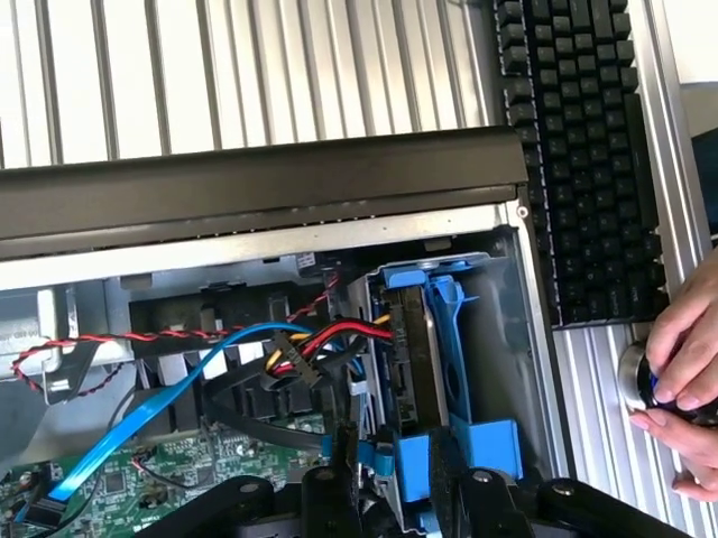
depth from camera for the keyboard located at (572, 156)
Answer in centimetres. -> ~35.1 cm
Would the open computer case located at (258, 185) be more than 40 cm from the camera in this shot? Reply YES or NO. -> NO
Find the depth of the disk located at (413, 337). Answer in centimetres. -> ~19.6 cm
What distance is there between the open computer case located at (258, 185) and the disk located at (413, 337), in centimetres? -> ~9.3 cm
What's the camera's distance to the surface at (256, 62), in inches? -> ~14.1 in
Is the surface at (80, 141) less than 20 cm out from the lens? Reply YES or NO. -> NO
